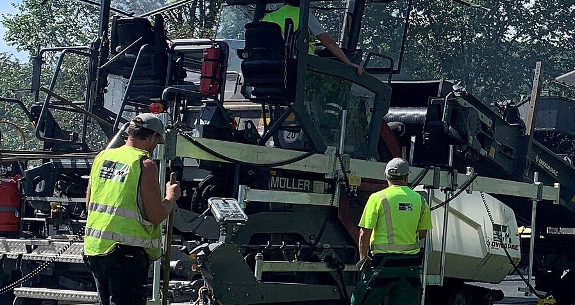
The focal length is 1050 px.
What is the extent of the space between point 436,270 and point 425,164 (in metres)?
1.10

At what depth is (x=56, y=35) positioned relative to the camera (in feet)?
93.7

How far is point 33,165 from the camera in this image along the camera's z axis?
30.1 ft

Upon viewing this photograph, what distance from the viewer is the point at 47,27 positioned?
2861 cm

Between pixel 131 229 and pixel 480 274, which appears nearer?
pixel 131 229

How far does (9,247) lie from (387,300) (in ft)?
10.1

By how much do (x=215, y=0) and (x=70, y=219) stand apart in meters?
2.49

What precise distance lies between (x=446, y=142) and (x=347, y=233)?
5.44 feet

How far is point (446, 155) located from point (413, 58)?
72.2 feet

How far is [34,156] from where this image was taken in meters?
8.13

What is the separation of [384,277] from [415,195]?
0.63 metres

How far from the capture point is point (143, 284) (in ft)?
18.6

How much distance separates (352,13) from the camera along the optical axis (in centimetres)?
908

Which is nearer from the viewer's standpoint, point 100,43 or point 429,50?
point 100,43

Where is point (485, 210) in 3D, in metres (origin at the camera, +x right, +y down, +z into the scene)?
(1.87, 0.55, 9.84)

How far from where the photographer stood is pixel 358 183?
847 centimetres

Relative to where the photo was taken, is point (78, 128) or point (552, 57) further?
point (552, 57)

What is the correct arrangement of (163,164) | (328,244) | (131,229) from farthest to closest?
(328,244) → (163,164) → (131,229)

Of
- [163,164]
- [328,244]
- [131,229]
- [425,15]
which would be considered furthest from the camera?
[425,15]

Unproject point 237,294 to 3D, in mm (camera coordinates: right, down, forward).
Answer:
(-340, 967, 7212)

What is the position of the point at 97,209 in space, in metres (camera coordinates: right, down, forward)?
(-1.01, 0.30, 5.68)

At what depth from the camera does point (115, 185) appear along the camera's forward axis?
563cm

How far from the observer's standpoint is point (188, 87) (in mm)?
8360
